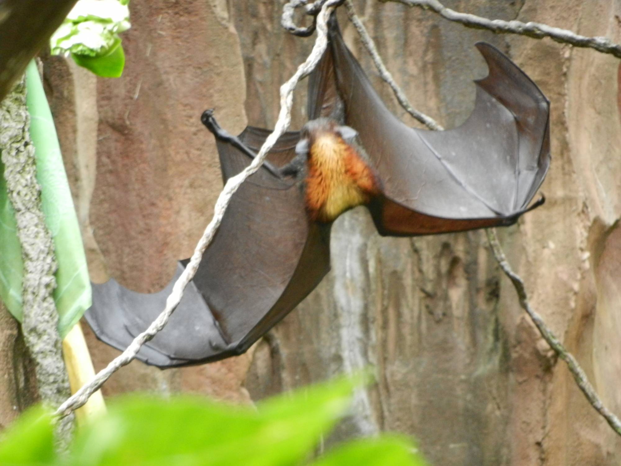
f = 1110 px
What's the distance from my viewpoint to the fruit bat seen at (328,186)? Give it in m. Answer: I'd say 1.7 meters.
